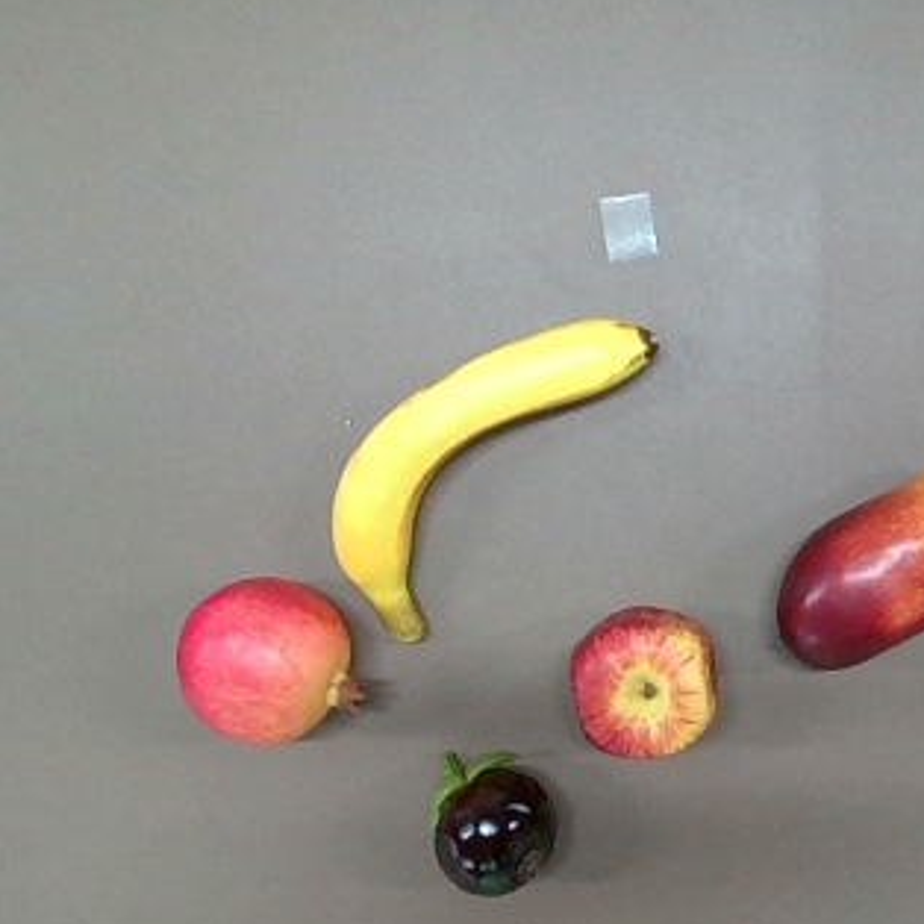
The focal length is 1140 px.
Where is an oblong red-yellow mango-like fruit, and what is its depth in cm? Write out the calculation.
Position in the image: (913, 554)
Edge pixels: (861, 504), (923, 627)
Apparent size = √((923 - 861)² + (627 - 504)²) = 138 px
True size ≈ 6.2 cm
Depth = focal length × true size / apparent size = 1140 × 6.2 / 138 = 51.2 cm
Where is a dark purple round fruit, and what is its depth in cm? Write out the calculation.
Position in the image: (495, 819)
Edge pixels: (494, 754), (494, 893)
Apparent size = 893 - 754 = 139 px
True size ≈ 6.5 cm
Depth = focal length × true size / apparent size = 1140 × 6.5 / 139 = 53.3 cm
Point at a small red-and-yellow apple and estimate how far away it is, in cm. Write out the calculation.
Position in the image: (645, 687)
Edge pixels: (644, 607), (644, 757)
Apparent size = 757 - 607 = 150 px
True size ≈ 6.7 cm
Depth = focal length × true size / apparent size = 1140 × 6.7 / 150 = 50.9 cm
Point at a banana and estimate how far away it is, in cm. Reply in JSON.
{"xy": [572, 363], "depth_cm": 52.4}
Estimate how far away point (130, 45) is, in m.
0.543
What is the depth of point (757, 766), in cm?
57.3
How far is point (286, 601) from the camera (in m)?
0.528
